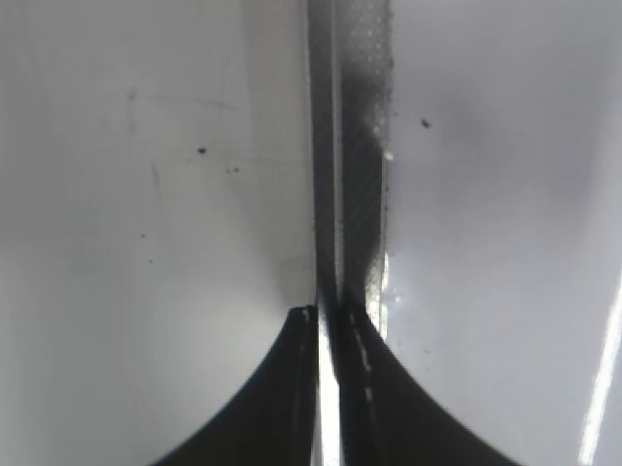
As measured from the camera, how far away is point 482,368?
0.130 meters

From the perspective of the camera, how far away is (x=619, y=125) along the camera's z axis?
4.15 inches

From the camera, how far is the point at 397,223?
0.372ft

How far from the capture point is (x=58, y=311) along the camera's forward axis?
12.1 centimetres

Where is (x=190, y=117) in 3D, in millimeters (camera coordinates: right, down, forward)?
(-26, -22, 104)

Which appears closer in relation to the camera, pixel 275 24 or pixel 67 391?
pixel 275 24

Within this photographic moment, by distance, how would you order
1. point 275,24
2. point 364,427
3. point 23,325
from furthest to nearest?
point 23,325 > point 275,24 > point 364,427

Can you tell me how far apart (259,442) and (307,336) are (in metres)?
0.036

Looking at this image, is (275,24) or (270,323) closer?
(275,24)

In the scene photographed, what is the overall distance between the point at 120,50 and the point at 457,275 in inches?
3.61

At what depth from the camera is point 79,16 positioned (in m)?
0.096

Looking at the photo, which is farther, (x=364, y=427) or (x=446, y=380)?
(x=446, y=380)

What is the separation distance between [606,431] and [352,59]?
0.426ft

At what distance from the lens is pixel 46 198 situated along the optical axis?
11.0 centimetres

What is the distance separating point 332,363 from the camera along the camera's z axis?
12.9 centimetres

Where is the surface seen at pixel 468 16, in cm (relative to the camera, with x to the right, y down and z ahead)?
(3.1, -3.9, 9.4)

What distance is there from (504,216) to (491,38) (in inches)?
1.59

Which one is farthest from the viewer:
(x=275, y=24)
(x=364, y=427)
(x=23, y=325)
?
(x=23, y=325)

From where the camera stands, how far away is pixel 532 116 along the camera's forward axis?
10.4 centimetres

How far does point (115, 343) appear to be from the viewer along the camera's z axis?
12.5cm

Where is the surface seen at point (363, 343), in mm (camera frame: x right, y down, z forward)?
(11, 26, 98)

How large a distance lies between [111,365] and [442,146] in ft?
0.332
